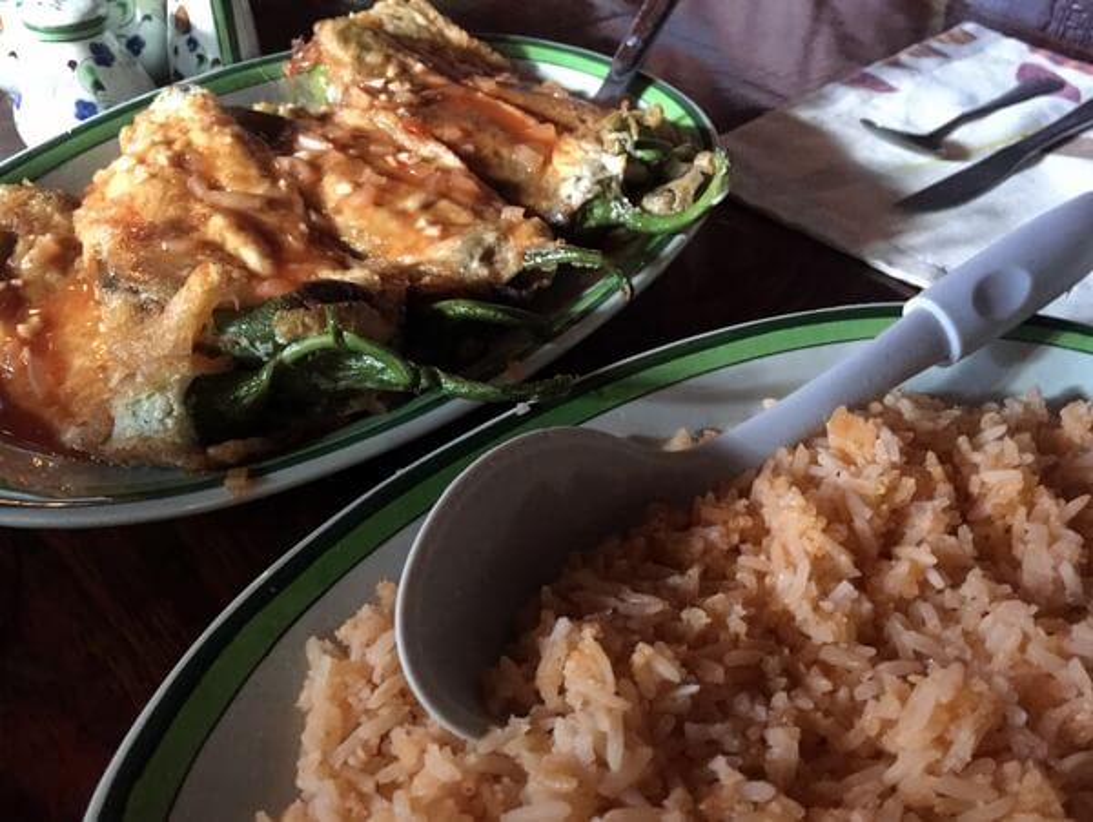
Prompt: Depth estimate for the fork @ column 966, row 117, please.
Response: 94.6 cm

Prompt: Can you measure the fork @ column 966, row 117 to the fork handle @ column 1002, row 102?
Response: 2.8 cm

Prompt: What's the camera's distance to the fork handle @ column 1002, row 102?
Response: 95.7 cm

